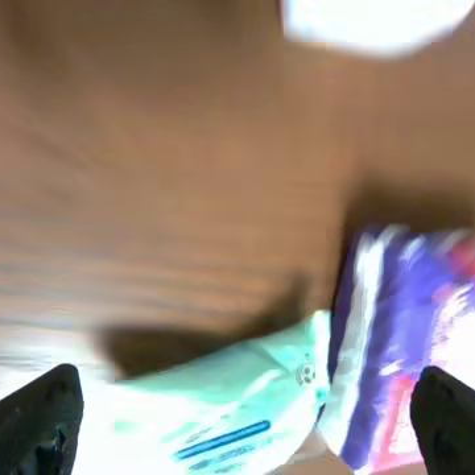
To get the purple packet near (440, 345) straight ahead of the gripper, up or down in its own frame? down
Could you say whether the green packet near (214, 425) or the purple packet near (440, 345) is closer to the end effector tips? the green packet
